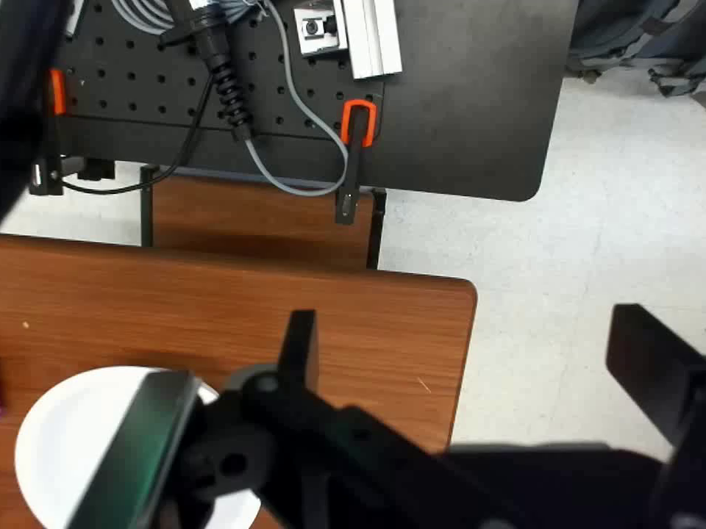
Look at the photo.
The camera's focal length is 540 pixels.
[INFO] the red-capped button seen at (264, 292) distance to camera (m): Not found
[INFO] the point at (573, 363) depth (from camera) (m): 1.324
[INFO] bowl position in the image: (79, 440)
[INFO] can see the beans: False
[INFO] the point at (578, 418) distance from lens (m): 1.371
